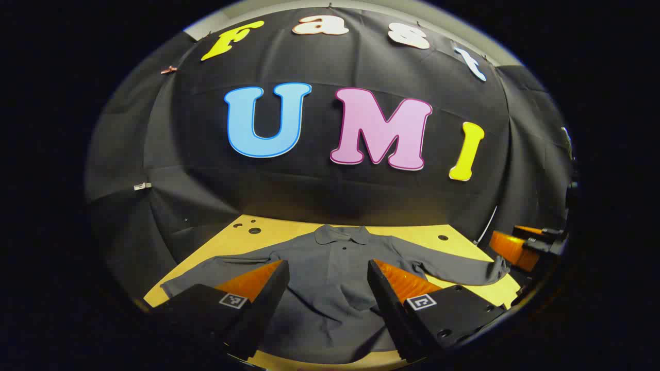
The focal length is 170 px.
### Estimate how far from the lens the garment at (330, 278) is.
roughly 39.6 cm

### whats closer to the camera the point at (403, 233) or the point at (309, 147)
the point at (309, 147)

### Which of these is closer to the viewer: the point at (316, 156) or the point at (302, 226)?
the point at (316, 156)

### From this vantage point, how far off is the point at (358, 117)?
roughly 48.6 cm

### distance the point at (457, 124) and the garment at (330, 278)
roughly 76.5 cm

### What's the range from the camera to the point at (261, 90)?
roughly 44.5 cm

